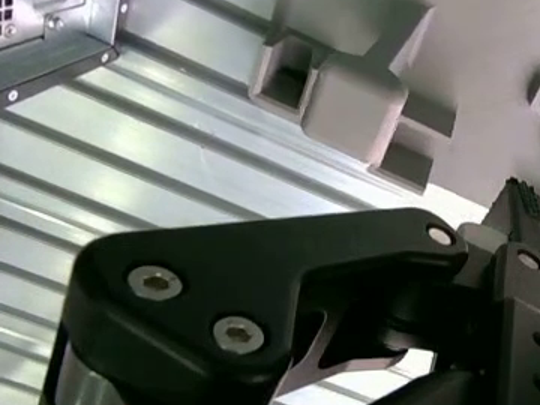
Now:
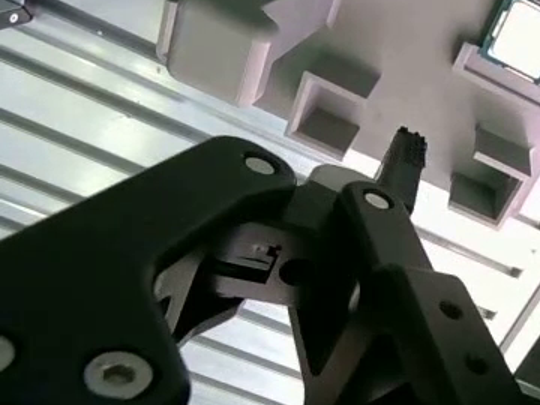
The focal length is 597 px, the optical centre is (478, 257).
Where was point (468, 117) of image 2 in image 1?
[539, 151]
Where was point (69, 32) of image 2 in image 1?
[153, 69]
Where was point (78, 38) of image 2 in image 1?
[162, 74]
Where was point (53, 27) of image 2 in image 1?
[137, 64]
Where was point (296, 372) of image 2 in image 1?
[352, 392]
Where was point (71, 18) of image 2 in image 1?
[154, 55]
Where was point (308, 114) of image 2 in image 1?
[387, 150]
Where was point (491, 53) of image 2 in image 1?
out of view
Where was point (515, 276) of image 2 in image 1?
out of view
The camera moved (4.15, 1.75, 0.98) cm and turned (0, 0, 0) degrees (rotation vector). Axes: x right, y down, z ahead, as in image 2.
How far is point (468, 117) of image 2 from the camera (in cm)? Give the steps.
Same point in image 1: (539, 151)
Lens distortion: small
Without the rotation = (539, 151) rotated by (0, 0, 0) degrees = (539, 151)
Disparity in x = 539 - 468 = 71 px
Pixels from centre = 539 - 478 = 61 px
Depth = (focal length * move right - pixels from centre * move ahead) / disparity = (597 * 4.15 - 61 * 0.98) / 71 = (2477.55 - 59.78) / 71 = 2417.77 / 71 = 34.1 cm
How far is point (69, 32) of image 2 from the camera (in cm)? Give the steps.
Same point in image 1: (153, 69)
Lens distortion: too large to triangulate
Depth by eye ~ 32.9 cm
